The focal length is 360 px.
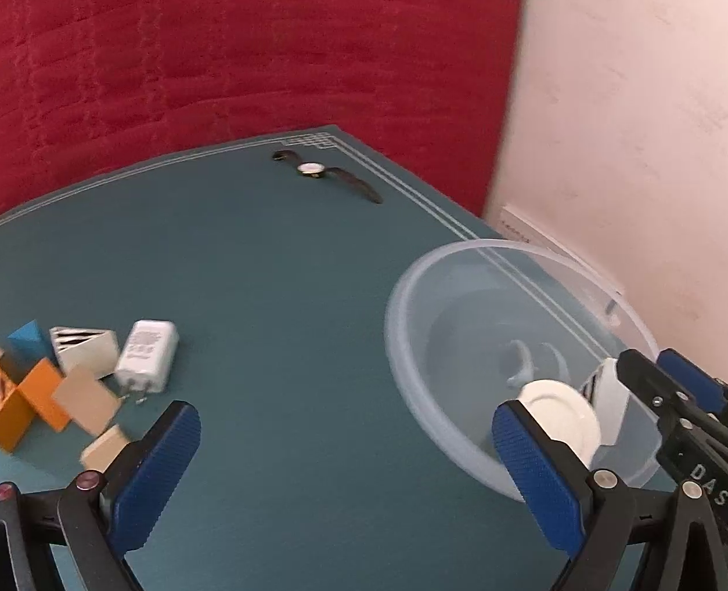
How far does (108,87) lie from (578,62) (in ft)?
2.981

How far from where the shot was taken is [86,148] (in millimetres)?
381

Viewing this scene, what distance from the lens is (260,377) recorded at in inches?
8.57

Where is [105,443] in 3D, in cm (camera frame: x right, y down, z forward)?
(-14.1, 8.2, 14.8)

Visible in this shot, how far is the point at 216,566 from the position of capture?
128mm

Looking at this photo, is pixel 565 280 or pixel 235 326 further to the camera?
pixel 565 280

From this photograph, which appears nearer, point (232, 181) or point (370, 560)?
point (370, 560)

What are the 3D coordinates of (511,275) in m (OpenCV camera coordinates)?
(0.135, -0.018, 0.309)

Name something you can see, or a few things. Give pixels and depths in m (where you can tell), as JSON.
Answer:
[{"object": "white box", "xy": [604, 396], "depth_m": 0.197}, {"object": "white charger", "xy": [147, 356], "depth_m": 0.190}, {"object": "teal table", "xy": [287, 270], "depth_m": 0.297}, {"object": "clear plastic bowl", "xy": [391, 315]}, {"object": "round white dish", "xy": [561, 422], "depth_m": 0.183}, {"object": "wristwatch", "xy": [310, 169], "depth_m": 0.431}]

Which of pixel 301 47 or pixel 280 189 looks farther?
pixel 301 47

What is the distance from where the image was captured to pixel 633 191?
59.0 centimetres

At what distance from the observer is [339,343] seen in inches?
9.67

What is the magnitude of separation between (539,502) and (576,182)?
0.853 meters

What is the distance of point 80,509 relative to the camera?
46 millimetres

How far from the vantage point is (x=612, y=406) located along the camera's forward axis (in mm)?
195

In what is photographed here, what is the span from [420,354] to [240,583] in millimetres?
174

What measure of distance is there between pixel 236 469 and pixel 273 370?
0.232 ft

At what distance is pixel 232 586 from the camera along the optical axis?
0.401 feet
